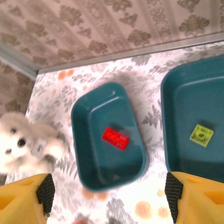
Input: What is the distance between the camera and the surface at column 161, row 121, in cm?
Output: Roughly 42.9 centimetres.
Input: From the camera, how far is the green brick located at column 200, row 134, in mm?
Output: Roughly 361 millimetres.
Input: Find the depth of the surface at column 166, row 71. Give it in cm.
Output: Roughly 46.7 centimetres.
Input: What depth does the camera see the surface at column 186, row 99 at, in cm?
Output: Roughly 41.3 centimetres.
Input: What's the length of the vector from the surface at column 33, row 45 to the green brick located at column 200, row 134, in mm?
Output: Roughly 596 millimetres.
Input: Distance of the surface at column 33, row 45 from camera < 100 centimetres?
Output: Yes.
